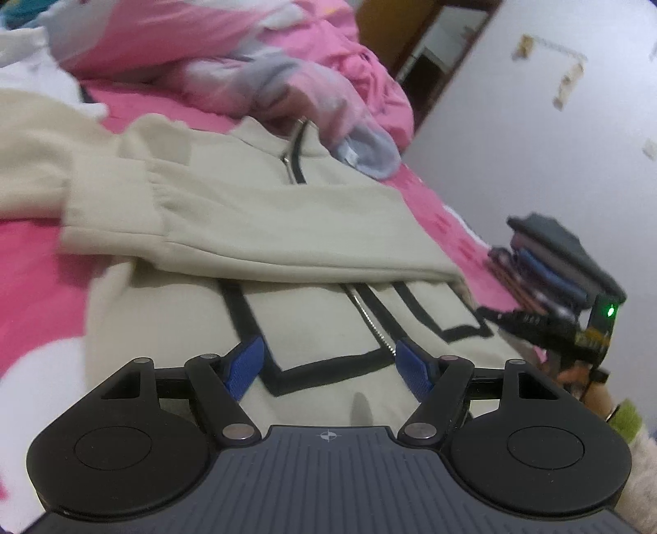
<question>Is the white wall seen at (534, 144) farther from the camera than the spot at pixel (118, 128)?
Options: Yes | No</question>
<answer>Yes</answer>
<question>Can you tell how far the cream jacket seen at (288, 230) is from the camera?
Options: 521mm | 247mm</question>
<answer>247mm</answer>
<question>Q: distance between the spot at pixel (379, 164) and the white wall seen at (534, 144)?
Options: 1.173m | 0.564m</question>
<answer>1.173m</answer>
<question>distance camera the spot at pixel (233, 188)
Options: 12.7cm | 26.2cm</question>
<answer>26.2cm</answer>
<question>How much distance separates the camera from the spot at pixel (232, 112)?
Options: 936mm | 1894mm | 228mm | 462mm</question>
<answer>462mm</answer>
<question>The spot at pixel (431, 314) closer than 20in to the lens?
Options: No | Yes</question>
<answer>Yes</answer>
